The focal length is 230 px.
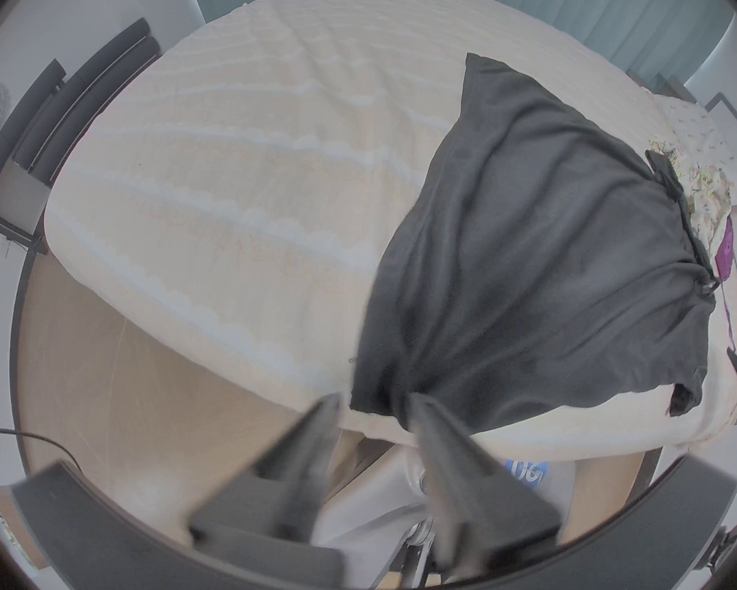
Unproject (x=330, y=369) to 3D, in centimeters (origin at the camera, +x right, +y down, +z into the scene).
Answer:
(-2.2, 4.4, 12.9)

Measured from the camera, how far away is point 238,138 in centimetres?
16.2

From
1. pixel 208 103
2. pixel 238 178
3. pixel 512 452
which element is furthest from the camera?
pixel 208 103

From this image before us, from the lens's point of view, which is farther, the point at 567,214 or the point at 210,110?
the point at 210,110

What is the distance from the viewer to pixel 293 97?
17.3 cm

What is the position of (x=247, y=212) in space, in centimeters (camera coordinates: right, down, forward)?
(-8.9, -5.9, 14.7)

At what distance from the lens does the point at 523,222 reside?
0.140 meters

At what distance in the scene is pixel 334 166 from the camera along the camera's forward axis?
0.509 ft

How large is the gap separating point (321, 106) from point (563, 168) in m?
0.241

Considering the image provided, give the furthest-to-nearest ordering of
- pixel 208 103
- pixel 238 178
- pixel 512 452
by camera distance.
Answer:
1. pixel 208 103
2. pixel 238 178
3. pixel 512 452

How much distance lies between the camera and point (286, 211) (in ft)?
0.484

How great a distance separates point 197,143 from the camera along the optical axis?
6.35 inches

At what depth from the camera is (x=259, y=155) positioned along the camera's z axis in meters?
0.157

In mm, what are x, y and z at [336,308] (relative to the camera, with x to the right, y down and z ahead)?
(-19, 8, 136)

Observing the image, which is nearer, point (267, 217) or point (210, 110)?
point (267, 217)

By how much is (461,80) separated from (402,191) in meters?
0.200

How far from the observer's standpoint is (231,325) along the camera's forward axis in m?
0.133

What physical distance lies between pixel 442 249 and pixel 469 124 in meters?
0.135

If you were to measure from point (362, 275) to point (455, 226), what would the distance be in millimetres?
69

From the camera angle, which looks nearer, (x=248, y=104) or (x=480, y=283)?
(x=480, y=283)

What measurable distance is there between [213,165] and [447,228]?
20.1cm

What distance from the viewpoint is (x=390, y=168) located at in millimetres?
155

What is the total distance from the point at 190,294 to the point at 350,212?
128mm
